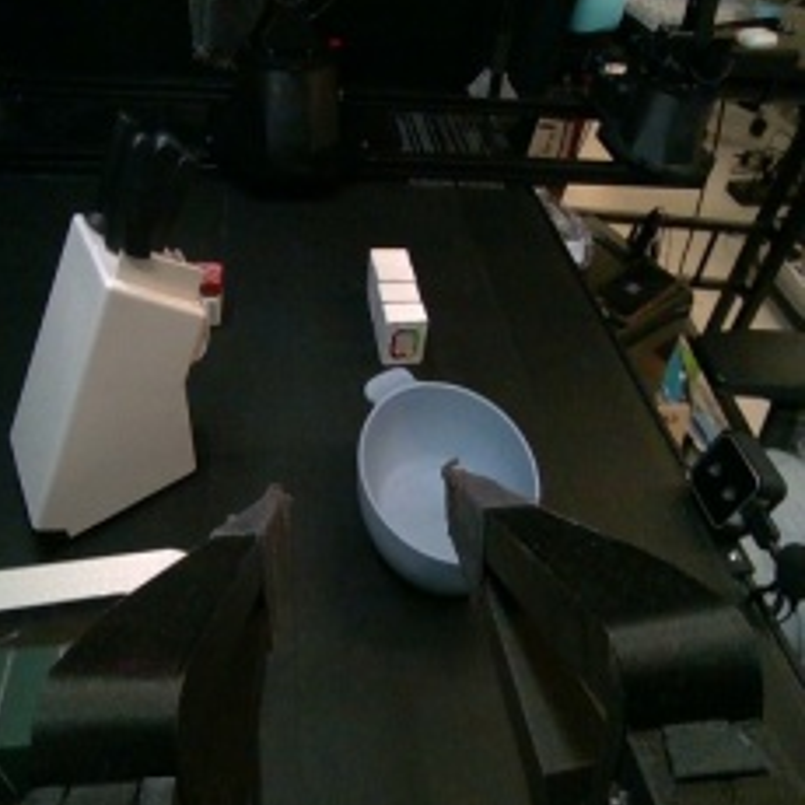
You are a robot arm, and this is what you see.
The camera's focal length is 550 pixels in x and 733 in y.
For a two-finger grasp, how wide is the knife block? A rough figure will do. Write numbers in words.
One hundred two millimetres.
